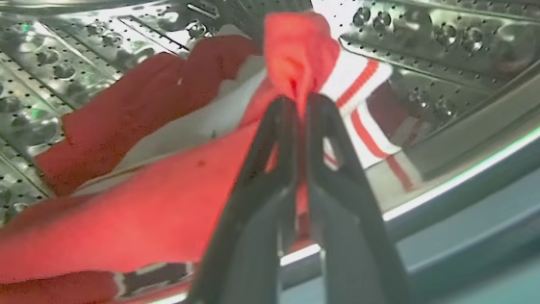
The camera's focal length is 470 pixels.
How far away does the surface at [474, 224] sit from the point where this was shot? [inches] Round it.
6 in
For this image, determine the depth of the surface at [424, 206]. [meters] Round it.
0.17 m
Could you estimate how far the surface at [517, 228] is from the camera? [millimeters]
150 mm
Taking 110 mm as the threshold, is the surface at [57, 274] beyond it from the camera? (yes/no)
yes
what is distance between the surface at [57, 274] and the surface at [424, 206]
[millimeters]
127 mm
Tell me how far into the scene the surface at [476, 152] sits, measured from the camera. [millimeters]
170 mm
